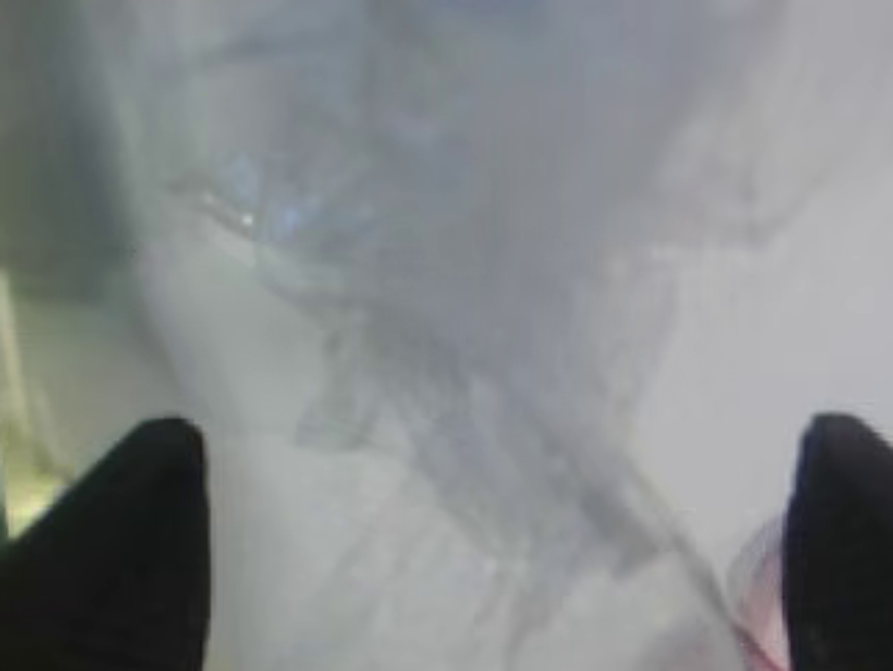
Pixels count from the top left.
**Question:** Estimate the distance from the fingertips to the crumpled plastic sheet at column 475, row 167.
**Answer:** 47 mm

